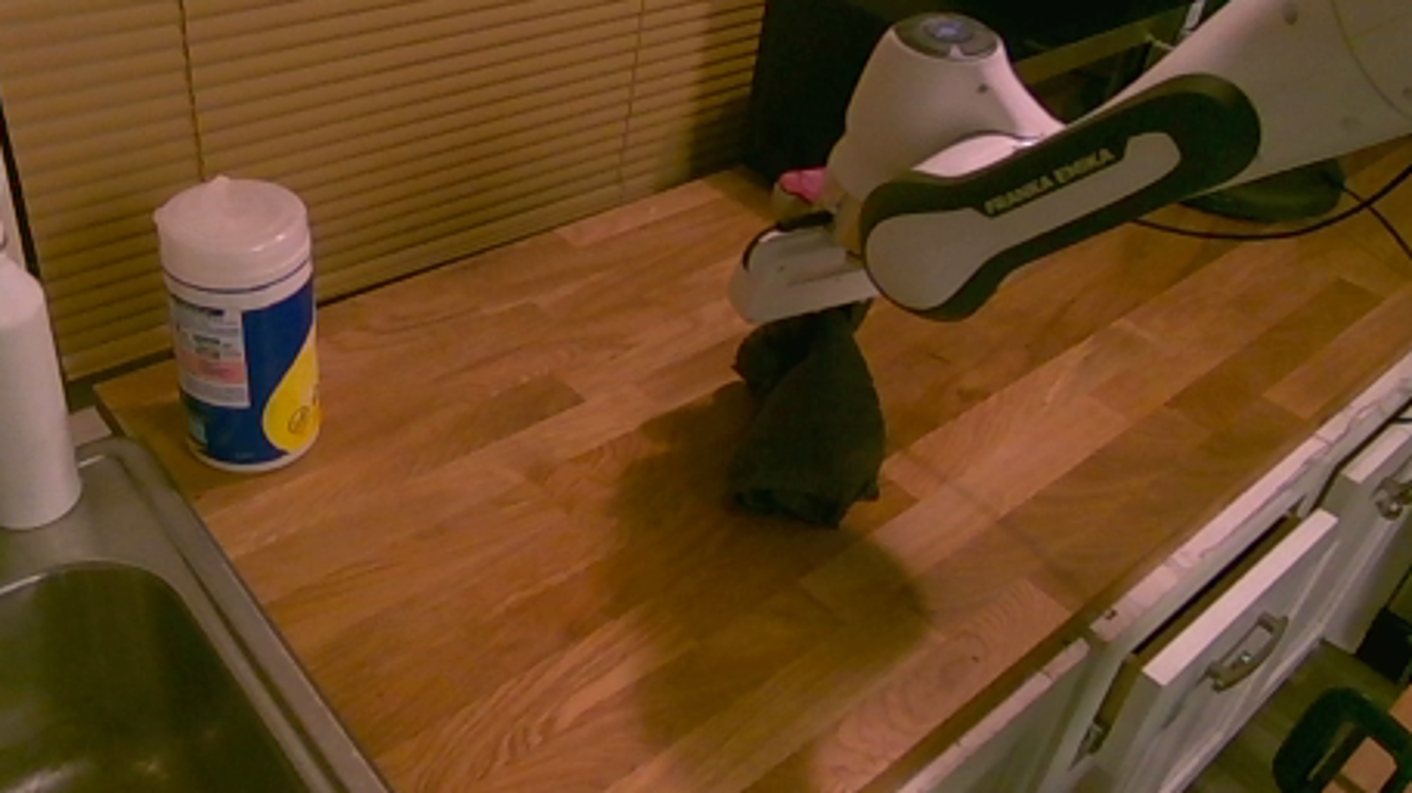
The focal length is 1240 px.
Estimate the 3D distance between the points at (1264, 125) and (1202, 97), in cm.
3.3
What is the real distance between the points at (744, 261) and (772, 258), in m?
0.032
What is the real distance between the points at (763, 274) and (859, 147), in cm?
12.0
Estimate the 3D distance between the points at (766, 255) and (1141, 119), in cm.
32.3
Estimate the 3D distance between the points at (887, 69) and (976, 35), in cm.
6.1
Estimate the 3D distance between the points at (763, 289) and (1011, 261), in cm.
23.6
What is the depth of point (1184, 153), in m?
0.636
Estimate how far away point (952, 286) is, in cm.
75.4
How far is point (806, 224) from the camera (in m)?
0.914
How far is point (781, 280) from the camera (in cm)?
93.0
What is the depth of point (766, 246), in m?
0.916
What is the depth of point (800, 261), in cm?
92.1
